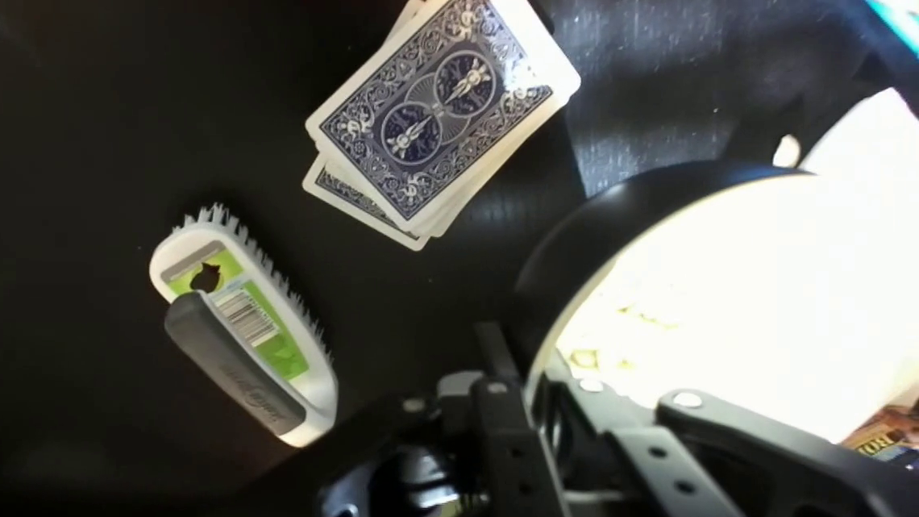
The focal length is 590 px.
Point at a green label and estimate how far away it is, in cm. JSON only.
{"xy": [207, 273], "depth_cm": 23.9}
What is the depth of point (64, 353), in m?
0.282
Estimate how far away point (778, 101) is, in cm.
26.7
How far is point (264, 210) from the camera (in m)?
0.260
